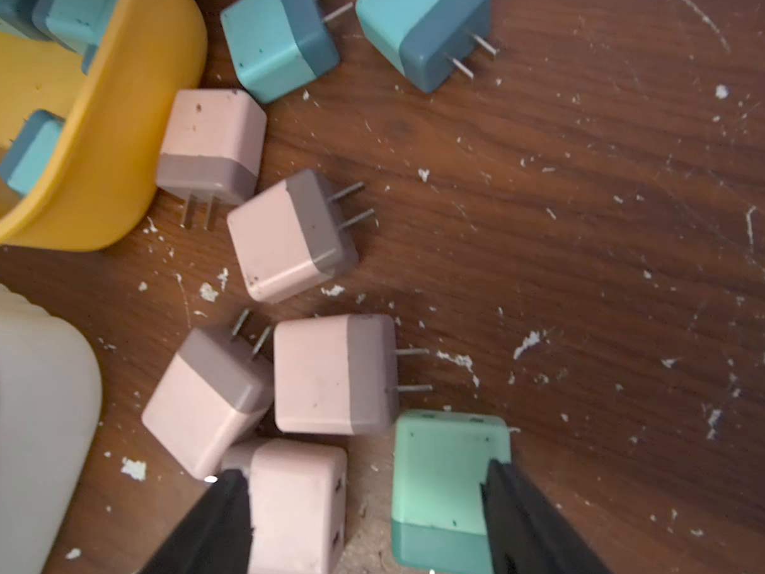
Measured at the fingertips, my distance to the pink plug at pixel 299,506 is 8.1 cm.
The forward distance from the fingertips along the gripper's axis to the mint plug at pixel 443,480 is 3.9 cm.
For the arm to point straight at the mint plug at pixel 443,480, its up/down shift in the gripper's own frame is 4.8 cm down.
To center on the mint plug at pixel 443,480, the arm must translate right.
